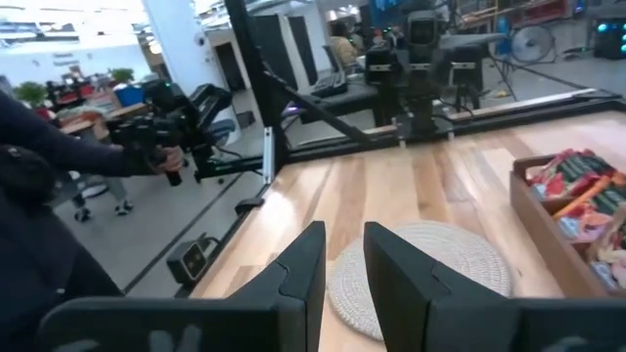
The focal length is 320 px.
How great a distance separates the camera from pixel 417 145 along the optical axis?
729 mm

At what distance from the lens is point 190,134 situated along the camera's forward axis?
839 mm

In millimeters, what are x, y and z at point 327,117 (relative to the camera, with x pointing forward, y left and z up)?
(763, -31, 145)

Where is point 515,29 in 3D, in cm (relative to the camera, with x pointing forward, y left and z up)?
(419.4, -269.7, 198.5)

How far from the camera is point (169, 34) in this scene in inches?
143.60

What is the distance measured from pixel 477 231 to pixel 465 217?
37mm

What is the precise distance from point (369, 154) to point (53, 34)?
4.75 meters

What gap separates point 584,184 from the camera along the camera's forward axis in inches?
13.30

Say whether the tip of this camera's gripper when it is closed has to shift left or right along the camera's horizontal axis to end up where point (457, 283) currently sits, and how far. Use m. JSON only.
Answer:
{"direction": "right", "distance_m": 0.018}

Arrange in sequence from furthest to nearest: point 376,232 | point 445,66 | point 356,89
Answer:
point 356,89 > point 445,66 > point 376,232

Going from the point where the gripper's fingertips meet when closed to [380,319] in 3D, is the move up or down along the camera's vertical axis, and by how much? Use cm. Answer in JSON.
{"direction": "down", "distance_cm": 2.1}

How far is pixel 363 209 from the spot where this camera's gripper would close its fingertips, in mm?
430

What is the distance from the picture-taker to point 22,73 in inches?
140.06

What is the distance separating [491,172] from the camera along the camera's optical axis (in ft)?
1.75

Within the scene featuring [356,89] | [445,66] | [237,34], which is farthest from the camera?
[356,89]

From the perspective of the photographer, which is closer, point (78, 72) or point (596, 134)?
point (596, 134)

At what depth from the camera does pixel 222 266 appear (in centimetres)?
48.5

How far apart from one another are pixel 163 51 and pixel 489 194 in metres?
4.05

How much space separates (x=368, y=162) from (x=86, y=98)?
3.55 meters

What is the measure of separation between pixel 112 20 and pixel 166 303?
17.149 ft

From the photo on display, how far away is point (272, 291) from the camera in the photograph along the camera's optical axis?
0.06 meters

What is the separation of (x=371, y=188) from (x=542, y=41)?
4850 mm

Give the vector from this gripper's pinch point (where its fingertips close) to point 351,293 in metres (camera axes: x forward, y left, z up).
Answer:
(0.248, -0.032, -0.112)

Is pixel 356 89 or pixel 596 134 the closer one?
pixel 596 134

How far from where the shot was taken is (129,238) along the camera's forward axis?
8.460 ft

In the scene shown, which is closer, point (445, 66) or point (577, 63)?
point (445, 66)

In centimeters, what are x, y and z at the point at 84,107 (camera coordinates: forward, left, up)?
(289.1, 211.3, 65.6)
